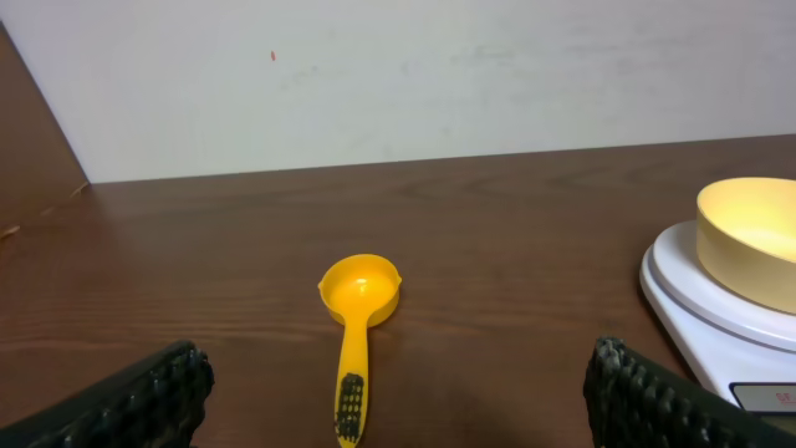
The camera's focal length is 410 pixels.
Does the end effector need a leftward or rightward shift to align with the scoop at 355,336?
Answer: Left.
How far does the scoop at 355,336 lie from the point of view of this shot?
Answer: ~11.8 inches.
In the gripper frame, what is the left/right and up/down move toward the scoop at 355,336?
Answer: 1.4 inches left and 5.3 inches down.
